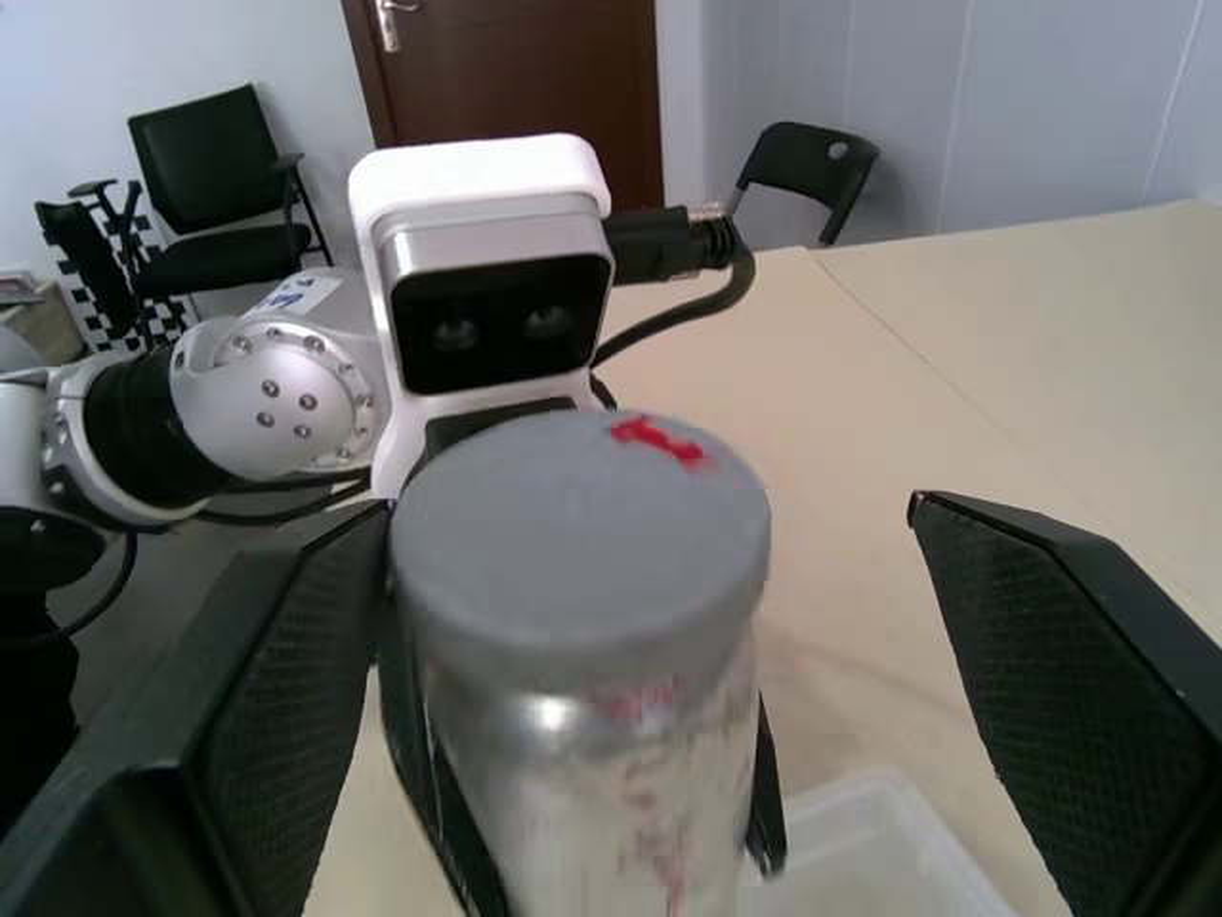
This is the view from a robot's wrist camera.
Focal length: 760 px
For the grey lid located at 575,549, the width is 4.3 cm.
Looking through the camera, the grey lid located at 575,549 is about 8.3 cm away.
